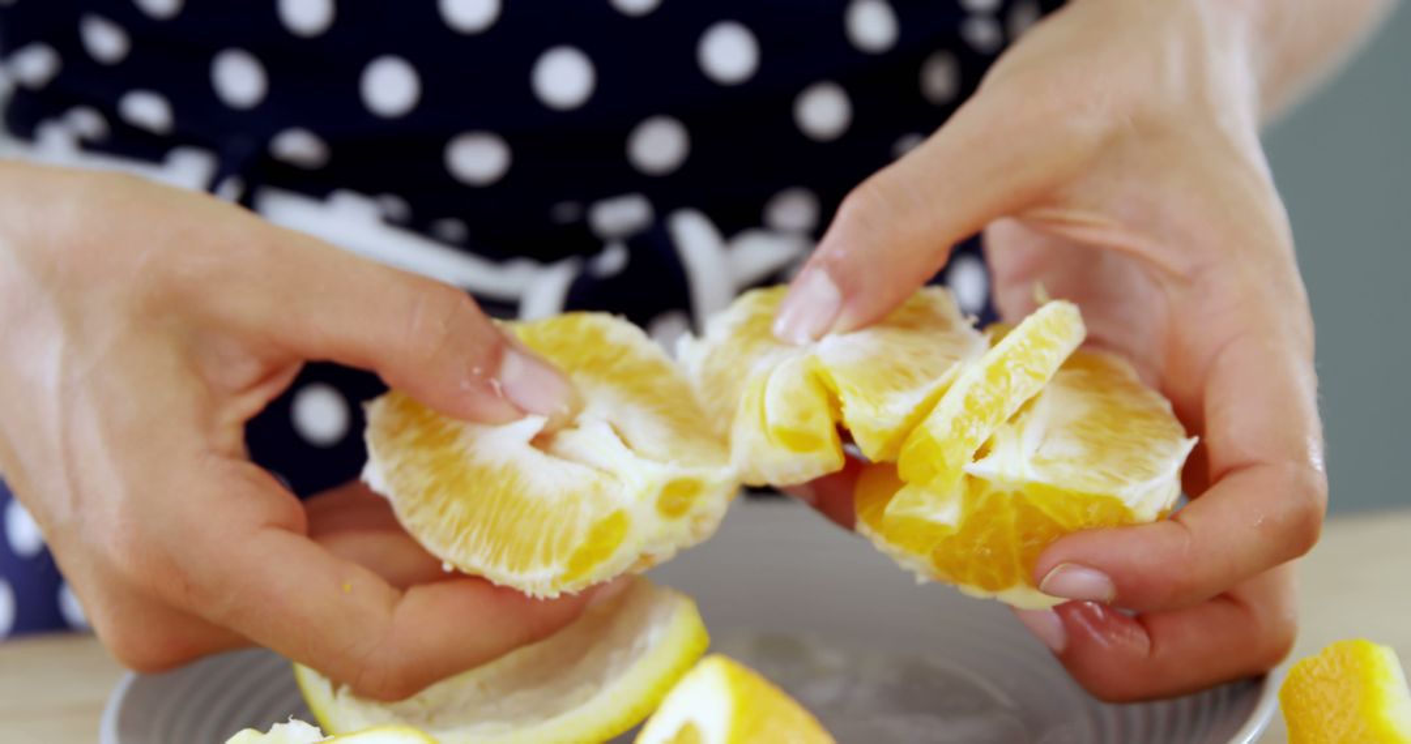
(1) Along its longest axis, how long is the peeled orange half seen at (950, 431) (centimeters)? Reply in plain English.
Solution: The actual length of the peeled orange half seen at (950, 431) is close to 9.0 cm.
(2) How wide is the citrus fruit seen at (565, 471) where the fingers would close on it (centimeters)? Reply in plain English.
Solution: The physical width of the citrus fruit seen at (565, 471) comes out to 6.5 cm.
(3) Let me know the depth of the peeled orange half seen at (950, 431). Give it in centimeters. Reply in plain English.
Solution: From the lens, the peeled orange half seen at (950, 431) is about 41.0 cm away.
(4) How far does the citrus fruit seen at (565, 471) lie from the point of view of this shot (centimeters)? Reply in plain English.
Solution: The distance from the camera to the citrus fruit seen at (565, 471) is 43.3 cm.
